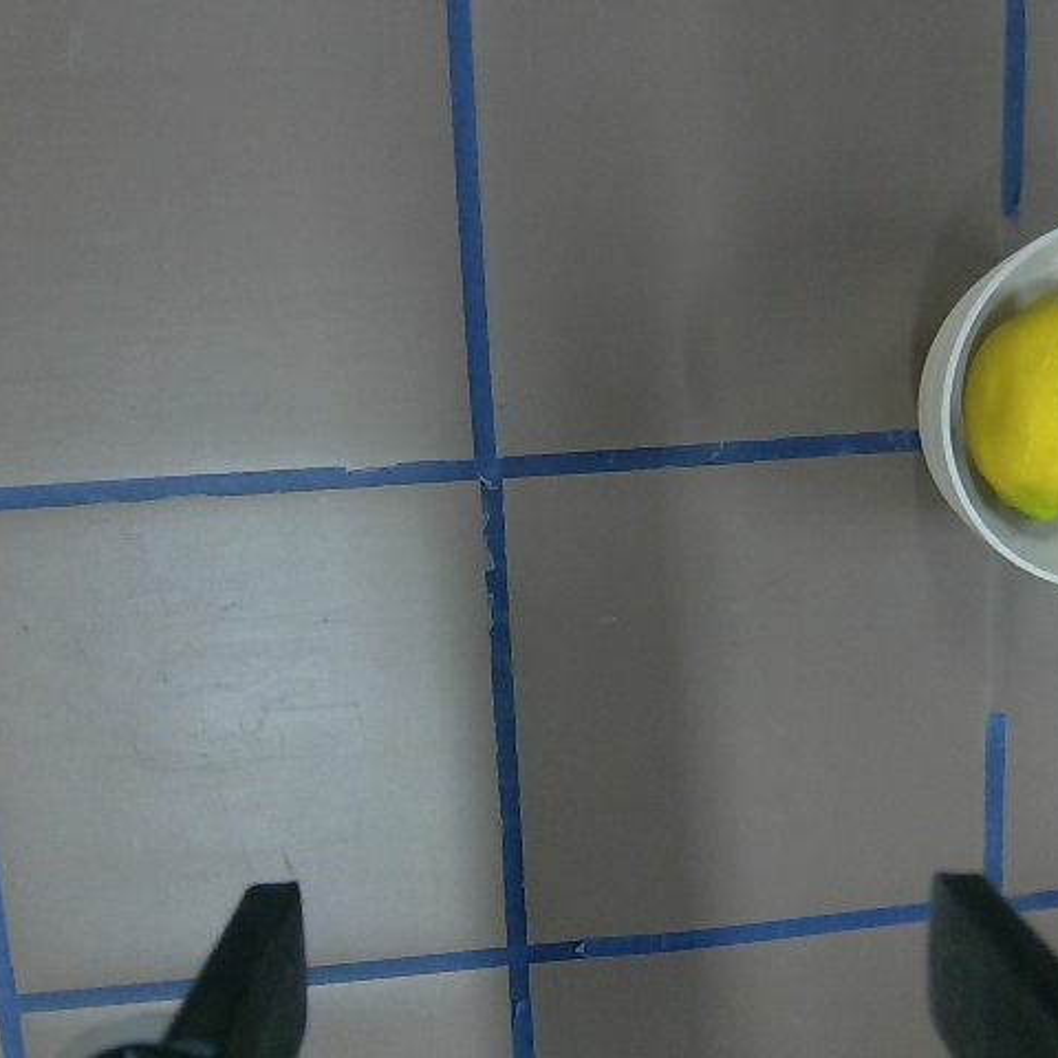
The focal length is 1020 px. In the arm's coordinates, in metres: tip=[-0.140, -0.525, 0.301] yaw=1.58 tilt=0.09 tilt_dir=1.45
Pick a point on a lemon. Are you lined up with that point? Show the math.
Lemon: at (1050, 380)
Spot straight below the gripper: (500, 577)
Error right in the image ≈ 0.222 m
Error up in the image ≈ 0.082 m
Image right, in the arm's axes = (cos(yaw), sin(yaw)) = (cos(1.58), sin(1.58)) = (-0.009, 1.000)
Image up, in the arm's axes = (-sin(yaw), cos(yaw)) = (-1.000, -0.009)
Move = error right * image right + error up * image up = 0.222 * (-0.009, 1.000) + 0.082 * (-1.000, -0.009) = (-0.084, 0.221) m
New position = tip + move = (-0.140, -0.525) + (-0.084, 0.221) = (-0.224, -0.304) m
Length of the move = sqrt((-0.084)^2 + 0.221^2) = 0.236 m
Lined up (within 0.02 m)? 0.236 >= 0.02, so no
